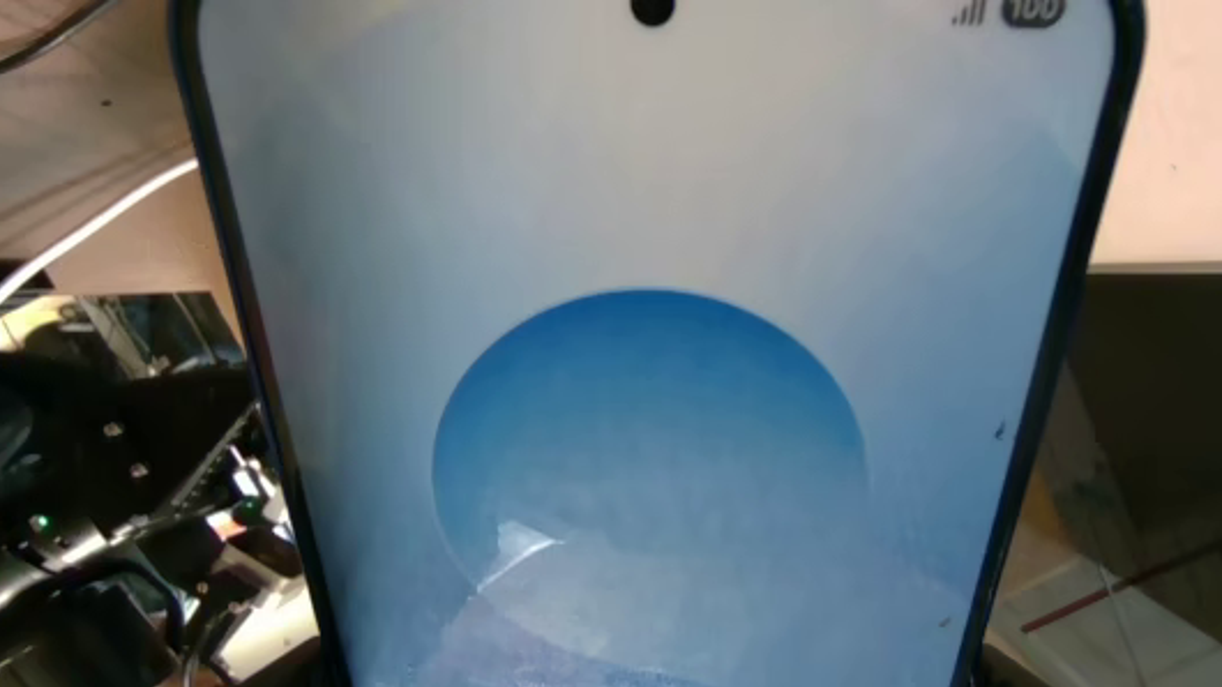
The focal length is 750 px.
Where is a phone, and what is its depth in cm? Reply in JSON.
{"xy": [655, 243], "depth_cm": 7.5}
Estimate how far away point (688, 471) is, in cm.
8.5
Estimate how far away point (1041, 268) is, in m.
0.077
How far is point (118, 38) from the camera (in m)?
0.342
